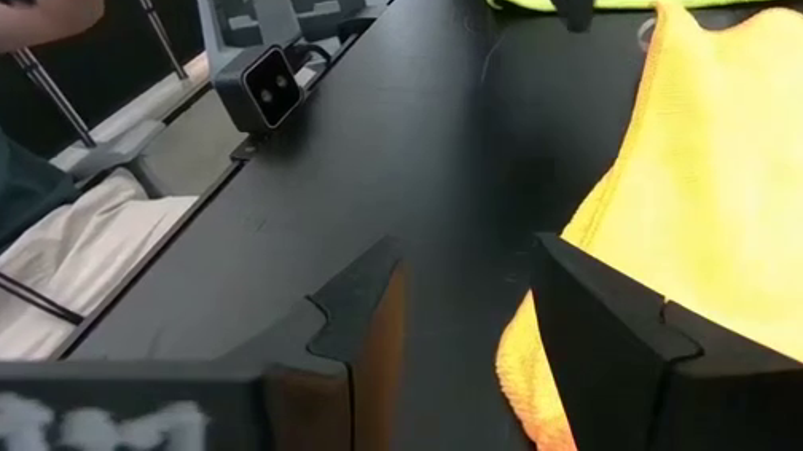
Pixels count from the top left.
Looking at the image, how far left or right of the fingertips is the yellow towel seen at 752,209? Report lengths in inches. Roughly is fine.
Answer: 5 inches right
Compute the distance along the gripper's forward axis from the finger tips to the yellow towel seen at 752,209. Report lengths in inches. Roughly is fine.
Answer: 4 inches
